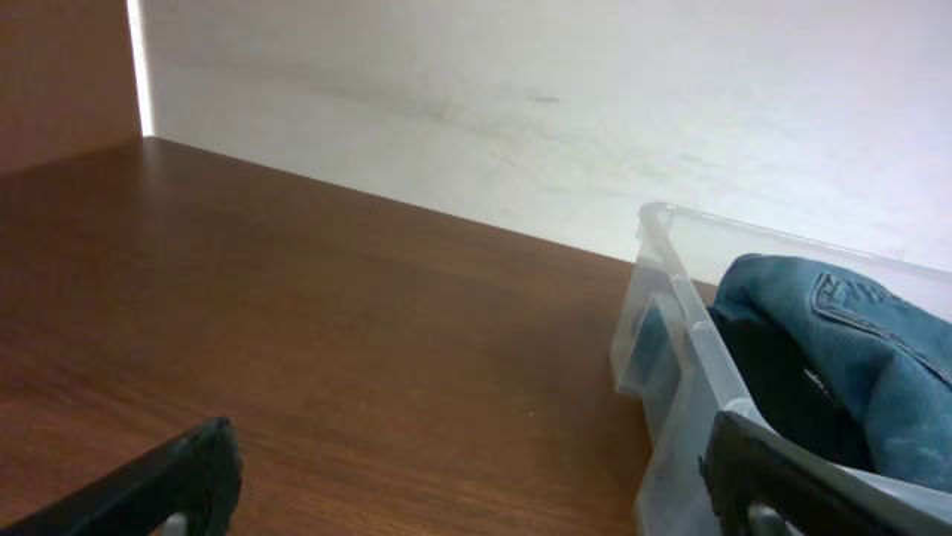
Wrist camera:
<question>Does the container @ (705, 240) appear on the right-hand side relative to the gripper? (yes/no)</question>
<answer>yes</answer>
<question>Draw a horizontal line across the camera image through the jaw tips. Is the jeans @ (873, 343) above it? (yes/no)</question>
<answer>yes</answer>
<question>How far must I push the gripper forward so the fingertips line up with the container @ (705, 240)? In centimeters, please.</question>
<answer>30.1 cm</answer>
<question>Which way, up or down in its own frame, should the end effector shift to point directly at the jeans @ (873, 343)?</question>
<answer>down</answer>
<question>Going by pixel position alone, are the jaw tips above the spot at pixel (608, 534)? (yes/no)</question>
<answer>yes</answer>
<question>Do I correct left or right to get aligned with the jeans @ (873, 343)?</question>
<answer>right</answer>
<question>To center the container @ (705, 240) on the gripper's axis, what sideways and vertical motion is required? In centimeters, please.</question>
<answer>19.1 cm right; 8.4 cm down</answer>
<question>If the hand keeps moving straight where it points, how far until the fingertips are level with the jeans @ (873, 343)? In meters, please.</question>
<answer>0.120 m</answer>
